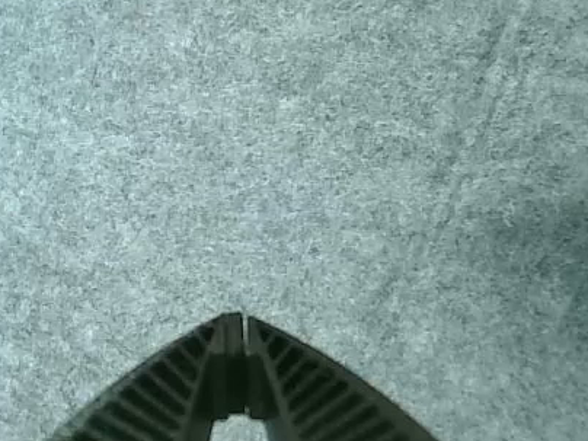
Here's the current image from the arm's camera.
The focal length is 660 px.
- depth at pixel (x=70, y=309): 0.258m
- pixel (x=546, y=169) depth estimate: 0.216m
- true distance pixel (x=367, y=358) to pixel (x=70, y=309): 0.118m
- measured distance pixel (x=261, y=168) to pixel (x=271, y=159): 0.005m
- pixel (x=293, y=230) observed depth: 0.237m
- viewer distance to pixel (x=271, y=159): 0.240m
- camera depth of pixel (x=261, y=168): 0.241m
